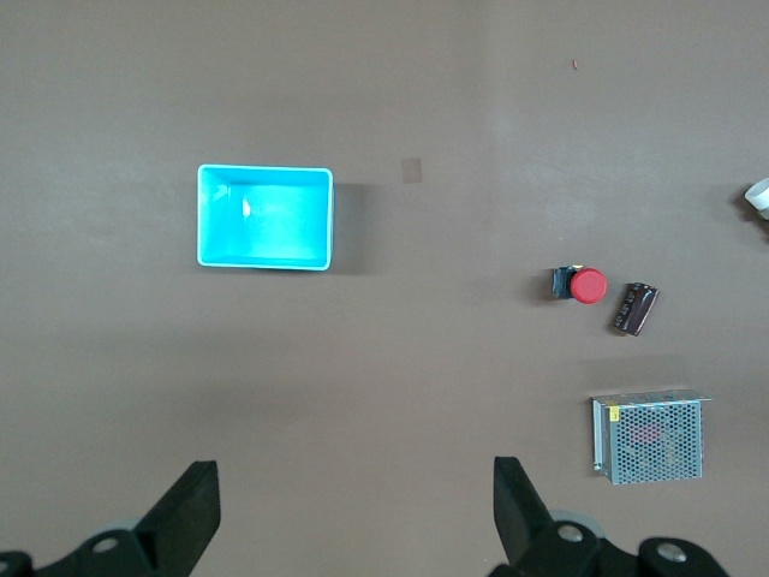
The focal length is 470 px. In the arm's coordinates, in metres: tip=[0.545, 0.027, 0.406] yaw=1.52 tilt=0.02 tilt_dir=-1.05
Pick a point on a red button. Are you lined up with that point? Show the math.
Red button: pixel (582, 286)
Spot straight below the gripper: (386, 310)
Error right in the picture ≈ 0.213 m
Error up in the picture ≈ 0.032 m
Picture right, in the arm's axes = (cos(yaw), sin(yaw)) = (cos(1.52), sin(1.52)) = (0.051, 0.999)
Picture up, in the arm's axes = (-sin(yaw), cos(yaw)) = (-0.999, 0.051)
Move = error right * picture right + error up * picture up = 0.213 * (0.051, 0.999) + 0.032 * (-0.999, 0.051) = (-0.021, 0.214) m
Goal = tip + move = (0.545, 0.027) + (-0.021, 0.214) = (0.524, 0.241) m
Distance to move = sqrt((-0.021)^2 + 0.214^2) = 0.215 m
Lined up (within 0.02 m)? 0.215 >= 0.02, so no
